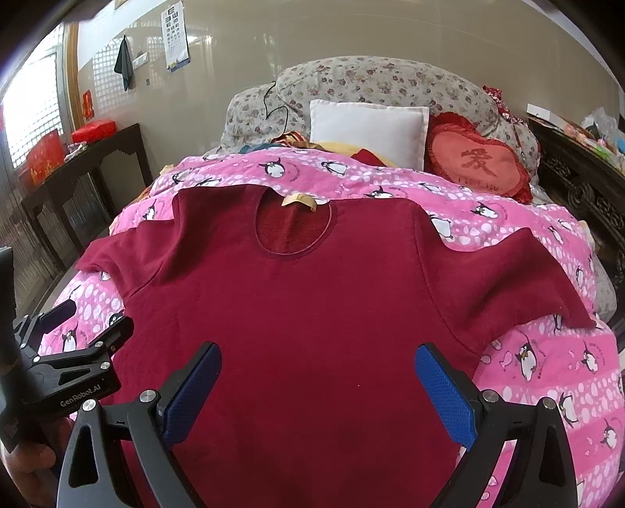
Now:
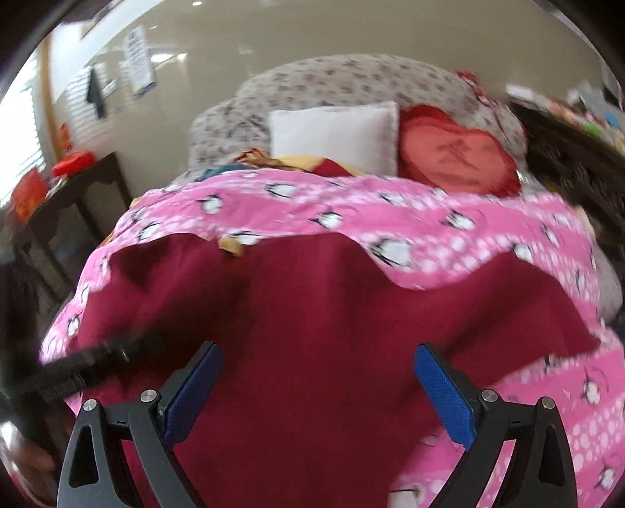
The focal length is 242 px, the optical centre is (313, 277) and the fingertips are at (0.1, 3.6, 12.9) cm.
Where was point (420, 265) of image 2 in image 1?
[459, 238]
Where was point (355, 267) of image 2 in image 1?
[420, 229]
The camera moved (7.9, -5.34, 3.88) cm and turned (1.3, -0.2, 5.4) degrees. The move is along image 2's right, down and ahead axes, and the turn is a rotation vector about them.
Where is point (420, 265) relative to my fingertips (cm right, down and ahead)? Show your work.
Match in image 1: (459, 238)
Lens distortion: too large to triangulate
Depth ~ 25.4 cm
Right of the camera ~ 12.1 cm
Down from the camera ~ -1.4 cm
Offset = (right, down, depth) - fingertips = (12.1, -1.4, 25.4) - (0.1, 3.6, 12.9) = (12.0, -5.0, 12.5) cm
Between the fingers? no
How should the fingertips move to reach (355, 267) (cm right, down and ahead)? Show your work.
Match in image 1: (420, 229)
Lens distortion: too large to triangulate
Depth ~ 19.5 cm
Right of the camera = (x - centre x) * depth / focal length = (355 - 313) * 19.5 / 242 = 3.4 cm
Down from the camera = (y - centre y) * depth / focal length = (267 - 277) * 19.5 / 242 = -0.8 cm
Offset = (right, down, depth) - fingertips = (3.4, -0.8, 19.5) - (0.1, 3.6, 12.9) = (3.3, -4.4, 6.6) cm
Between the fingers? no
